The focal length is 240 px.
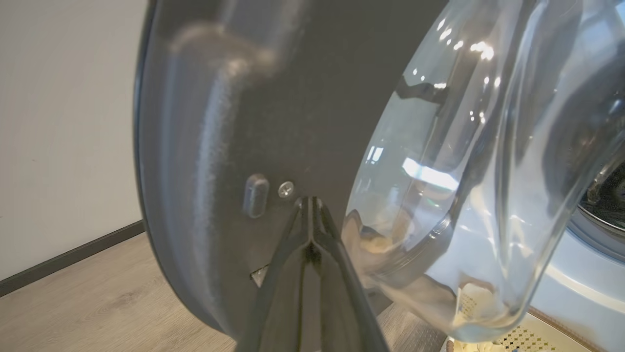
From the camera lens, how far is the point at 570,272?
1.228ft

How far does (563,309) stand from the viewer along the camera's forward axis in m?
0.392
